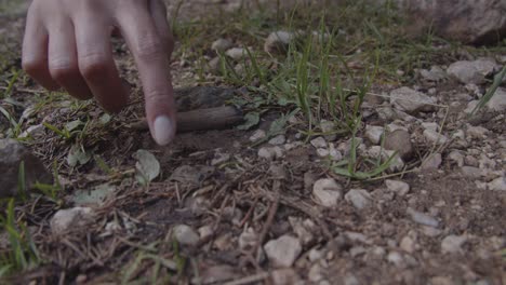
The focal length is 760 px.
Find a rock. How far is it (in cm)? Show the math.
Pixel: (473, 70)
Opposite edges: (448, 73), (496, 67)
Size in pixels = √((496 - 448)² + (73 - 67)²) = 48 px
Real size ≈ 4.2 cm
Depth = focal length · real size / size in pixels = 760 · 4.2 / 48 = 66.5 cm
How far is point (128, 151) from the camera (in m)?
0.54
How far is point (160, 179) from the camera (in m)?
0.51
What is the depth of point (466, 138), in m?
0.56
